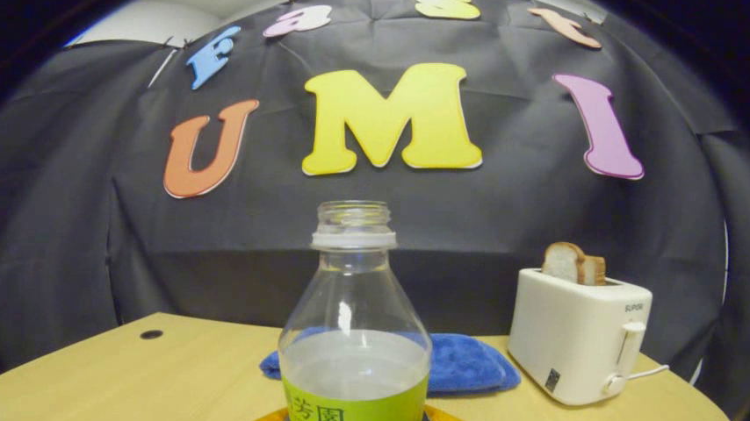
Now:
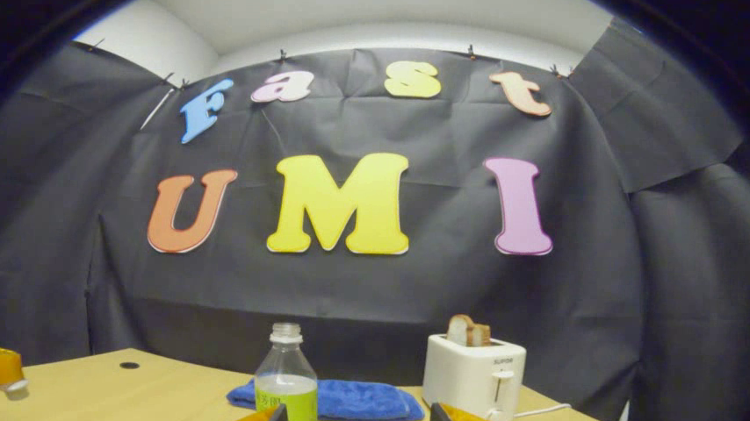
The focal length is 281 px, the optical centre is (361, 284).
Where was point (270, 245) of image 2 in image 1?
[307, 168]
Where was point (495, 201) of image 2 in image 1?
[575, 116]
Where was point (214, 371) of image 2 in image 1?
[250, 329]
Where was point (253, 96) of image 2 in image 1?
[265, 32]
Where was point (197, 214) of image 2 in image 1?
[216, 150]
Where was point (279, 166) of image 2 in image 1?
[308, 85]
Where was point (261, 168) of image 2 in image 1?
[286, 92]
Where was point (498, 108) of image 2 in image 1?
[548, 34]
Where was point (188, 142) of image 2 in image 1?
[199, 87]
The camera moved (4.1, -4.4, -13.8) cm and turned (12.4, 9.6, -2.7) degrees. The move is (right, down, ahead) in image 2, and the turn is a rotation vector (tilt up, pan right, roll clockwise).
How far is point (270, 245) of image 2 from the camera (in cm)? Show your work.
Same point in image 1: (307, 168)
Lens distortion: too large to triangulate
Depth ≈ 68.0 cm
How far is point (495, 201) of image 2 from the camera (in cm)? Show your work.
Same point in image 1: (575, 116)
Lens distortion: too large to triangulate
Depth ≈ 62.4 cm
